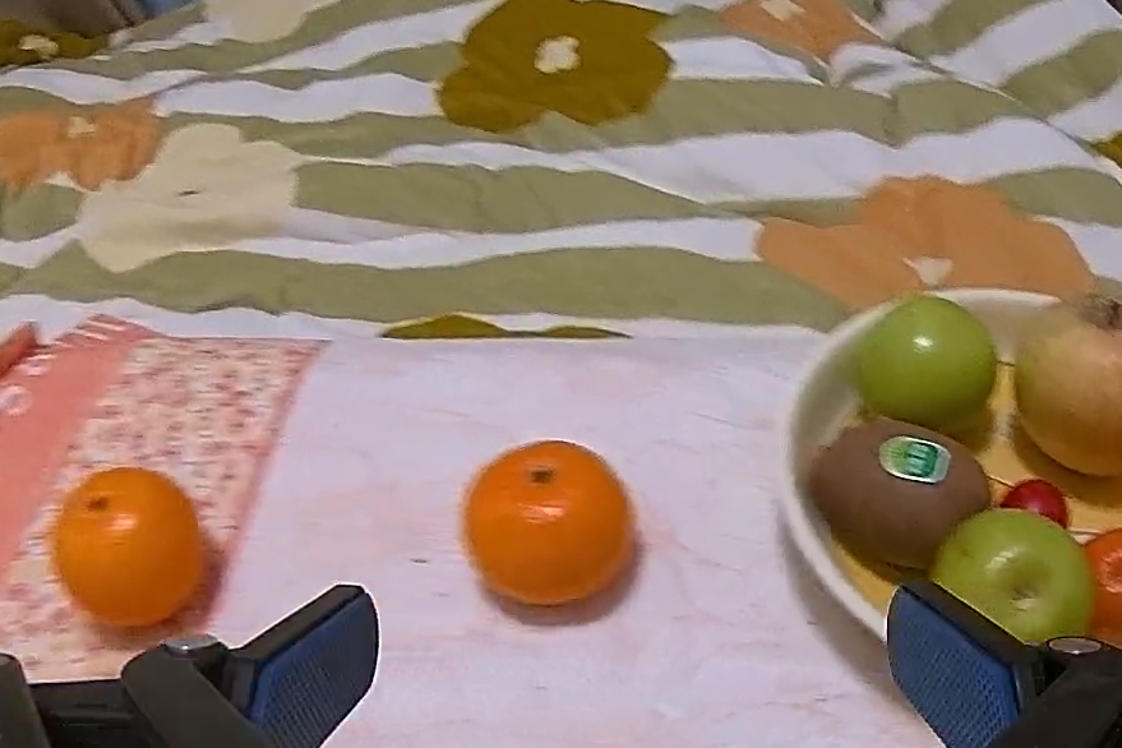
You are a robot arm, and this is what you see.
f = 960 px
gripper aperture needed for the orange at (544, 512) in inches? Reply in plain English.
The true width of the orange at (544, 512) is 2.2 in.

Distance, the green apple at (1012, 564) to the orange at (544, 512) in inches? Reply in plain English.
Straight-line distance, the green apple at (1012, 564) to the orange at (544, 512): 5.8 in.

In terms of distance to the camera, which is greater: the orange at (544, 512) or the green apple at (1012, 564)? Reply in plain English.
Of the orange at (544, 512) and the green apple at (1012, 564), the more distant from the viewpoint is the orange.

